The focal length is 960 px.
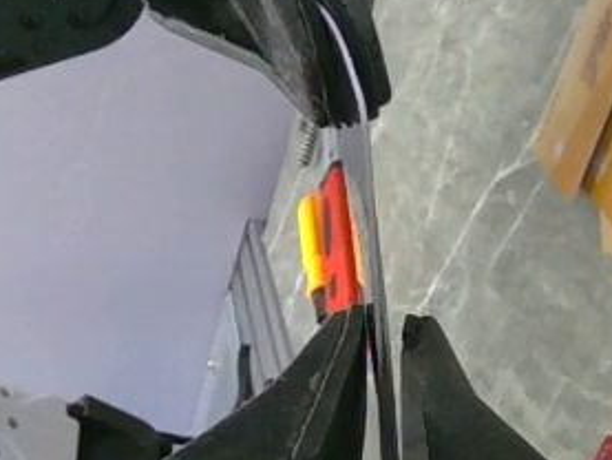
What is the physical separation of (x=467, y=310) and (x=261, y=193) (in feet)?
1.403

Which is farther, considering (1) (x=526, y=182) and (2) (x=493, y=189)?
(2) (x=493, y=189)

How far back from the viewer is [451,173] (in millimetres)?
427

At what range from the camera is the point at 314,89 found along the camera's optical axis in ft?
0.468

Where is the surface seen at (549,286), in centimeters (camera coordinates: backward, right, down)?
(-33.1, 8.6, 2.0)

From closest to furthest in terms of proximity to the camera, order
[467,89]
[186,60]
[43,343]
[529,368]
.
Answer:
[529,368] → [467,89] → [186,60] → [43,343]

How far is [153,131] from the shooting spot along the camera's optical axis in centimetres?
75.8

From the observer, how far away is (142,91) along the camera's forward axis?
74.0 cm

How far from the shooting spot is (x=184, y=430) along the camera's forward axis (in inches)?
35.72

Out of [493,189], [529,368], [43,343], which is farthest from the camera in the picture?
[43,343]

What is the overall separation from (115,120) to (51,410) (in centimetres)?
29.3

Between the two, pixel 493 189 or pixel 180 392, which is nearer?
pixel 493 189

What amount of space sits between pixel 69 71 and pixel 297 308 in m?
0.249

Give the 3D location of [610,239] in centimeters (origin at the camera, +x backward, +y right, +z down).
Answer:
(-29.5, 9.7, 0.3)

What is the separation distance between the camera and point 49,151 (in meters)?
0.752

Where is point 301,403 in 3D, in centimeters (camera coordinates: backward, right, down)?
(-10.4, 0.0, 1.8)

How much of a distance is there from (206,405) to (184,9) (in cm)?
68.9

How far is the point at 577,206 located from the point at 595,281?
0.031 meters

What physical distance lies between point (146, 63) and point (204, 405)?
314mm

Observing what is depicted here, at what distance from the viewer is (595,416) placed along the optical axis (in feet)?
0.955

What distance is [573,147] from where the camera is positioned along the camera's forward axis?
0.313 m

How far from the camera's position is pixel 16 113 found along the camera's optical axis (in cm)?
73.2

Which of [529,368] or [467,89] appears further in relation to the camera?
[467,89]
